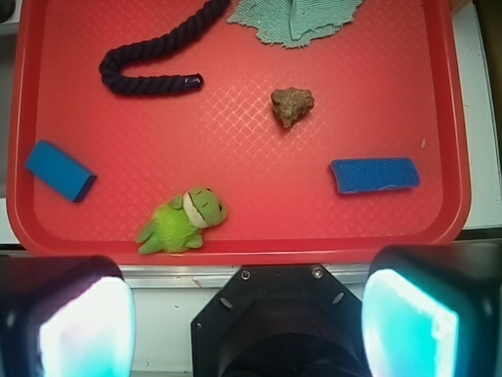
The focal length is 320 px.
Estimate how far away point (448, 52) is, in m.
0.284
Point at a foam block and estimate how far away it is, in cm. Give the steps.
Position in the image: (61, 171)
Opposite edges: (48, 186), (70, 157)
Size in the image = √((70 − 48)² + (186 − 157)²) = 36 px
Actual size ≈ 3.3 cm
Depth = focal length × actual size ÷ size in the image = 320 × 3.3 ÷ 36 = 29.3 cm
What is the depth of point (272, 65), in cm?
29.9
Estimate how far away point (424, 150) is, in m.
0.289
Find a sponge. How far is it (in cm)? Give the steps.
Position in the image: (375, 175)
Opposite edges: (334, 177), (418, 173)
Size in the image = √((418 − 334)² + (177 − 173)²) = 84 px
Actual size ≈ 7.6 cm
Depth = focal length × actual size ÷ size in the image = 320 × 7.6 ÷ 84 = 29.0 cm
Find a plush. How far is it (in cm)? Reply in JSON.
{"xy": [185, 219], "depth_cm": 25.9}
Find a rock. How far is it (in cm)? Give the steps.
Position in the image: (291, 104)
Opposite edges: (273, 110), (313, 104)
Size in the image = √((313 − 273)² + (110 − 104)²) = 40 px
Actual size ≈ 3.6 cm
Depth = focal length × actual size ÷ size in the image = 320 × 3.6 ÷ 40 = 28.8 cm
